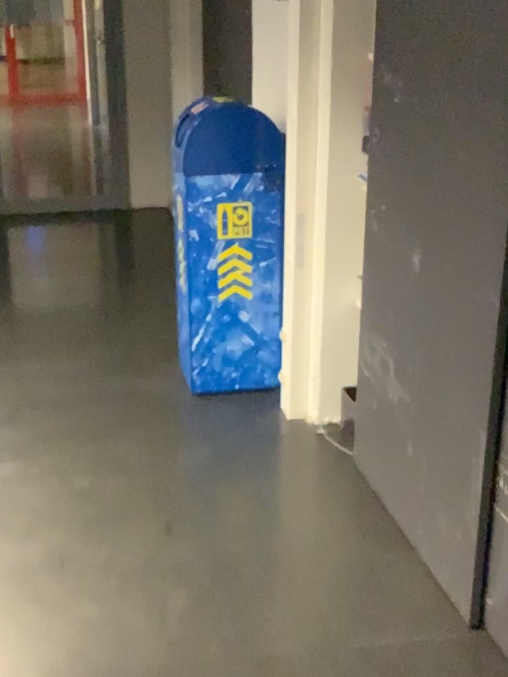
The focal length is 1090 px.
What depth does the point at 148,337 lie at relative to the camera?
4.87 metres

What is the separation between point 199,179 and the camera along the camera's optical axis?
400cm

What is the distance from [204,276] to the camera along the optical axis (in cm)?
411

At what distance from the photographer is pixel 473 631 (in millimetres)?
2635

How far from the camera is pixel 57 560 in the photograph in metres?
2.98

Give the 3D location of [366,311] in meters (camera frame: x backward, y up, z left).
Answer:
(-3.38, 0.08, -0.34)

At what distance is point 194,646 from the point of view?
2.58 m

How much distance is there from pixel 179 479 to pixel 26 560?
68 cm

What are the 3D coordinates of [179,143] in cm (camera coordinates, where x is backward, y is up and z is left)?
(-399, 70, 27)

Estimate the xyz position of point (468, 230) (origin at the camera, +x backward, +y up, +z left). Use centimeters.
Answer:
(-258, 25, -49)

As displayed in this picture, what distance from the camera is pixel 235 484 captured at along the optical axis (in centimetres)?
346

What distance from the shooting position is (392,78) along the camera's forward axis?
3.01 metres

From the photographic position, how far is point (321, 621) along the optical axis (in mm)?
2690
